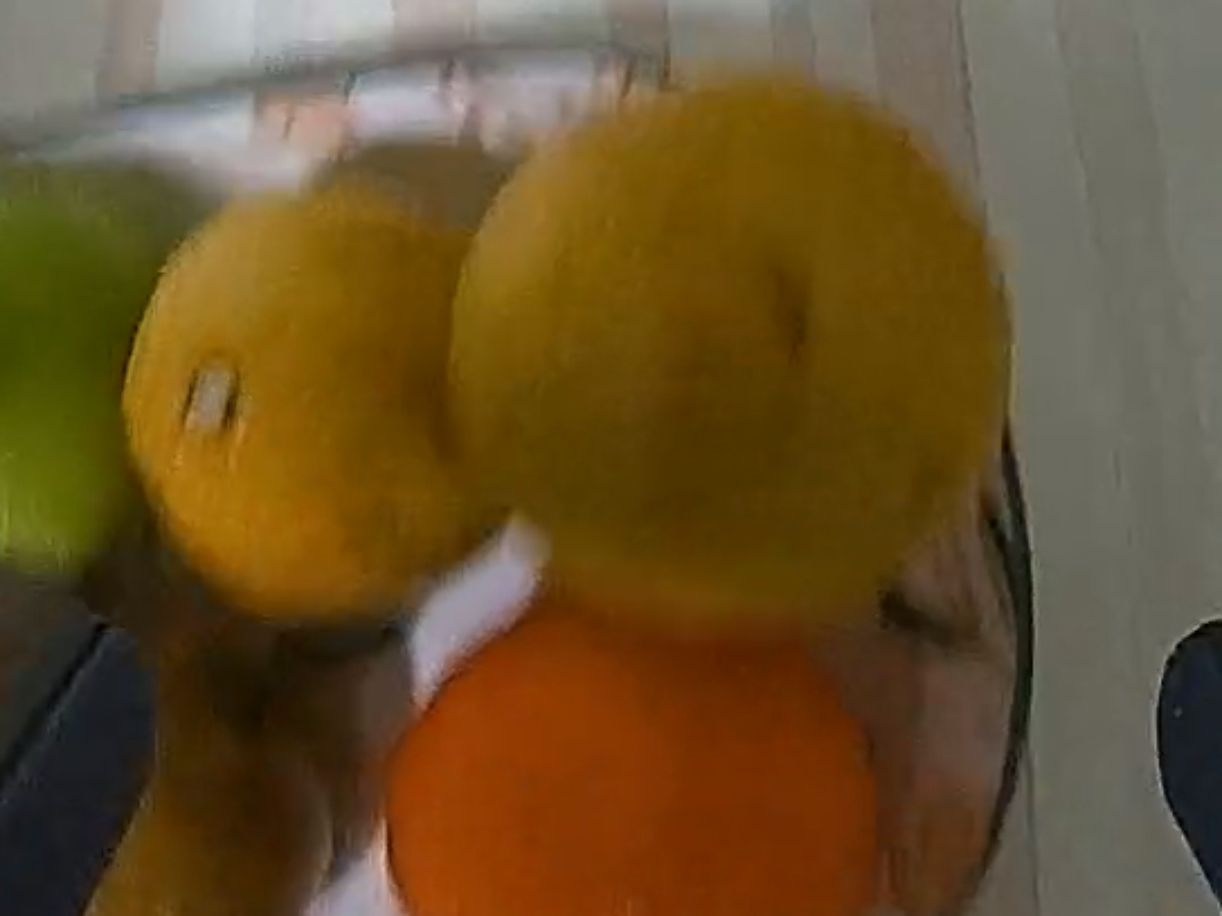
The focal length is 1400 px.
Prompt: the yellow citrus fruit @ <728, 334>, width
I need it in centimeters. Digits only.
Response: 6.0

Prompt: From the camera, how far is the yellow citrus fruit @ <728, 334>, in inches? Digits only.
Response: 5.3

